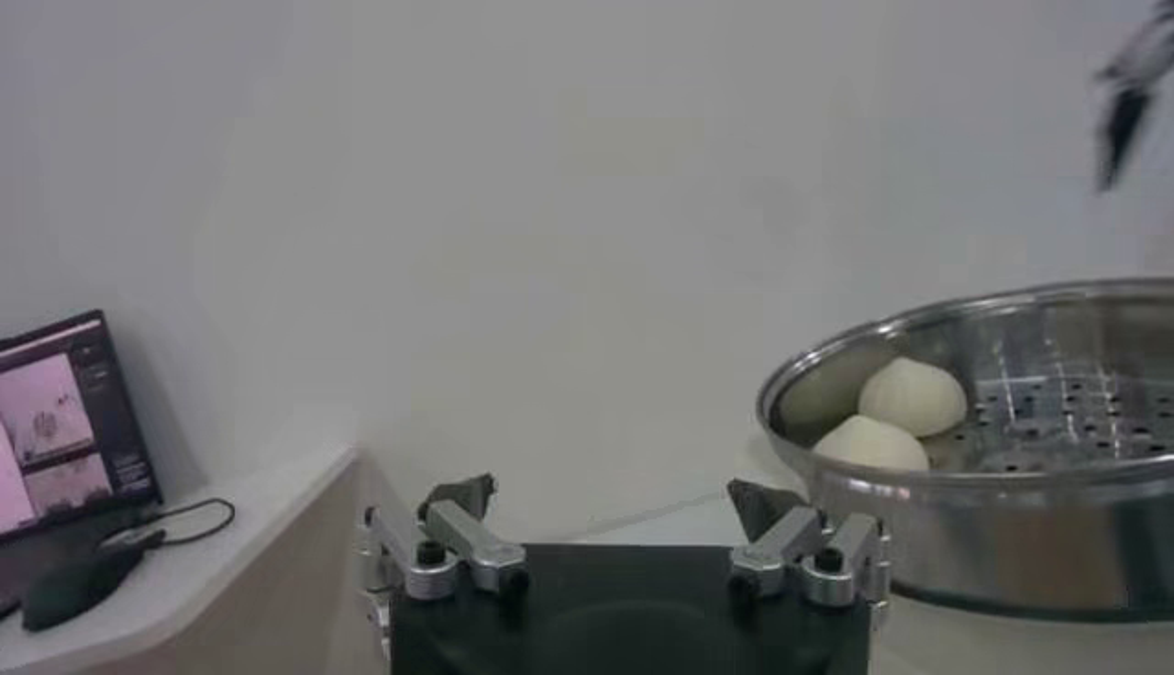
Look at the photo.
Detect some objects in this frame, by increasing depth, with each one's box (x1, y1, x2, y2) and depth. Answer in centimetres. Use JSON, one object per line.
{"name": "metal steamer pot", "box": [758, 279, 1174, 620], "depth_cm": 25.4}
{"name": "white steamed bun", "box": [813, 415, 928, 471], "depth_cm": 39.6}
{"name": "white steamed bun", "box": [858, 358, 967, 437], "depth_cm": 46.0}
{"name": "black computer mouse", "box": [22, 530, 165, 631], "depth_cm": 50.0}
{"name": "laptop", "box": [0, 312, 161, 618], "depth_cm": 73.5}

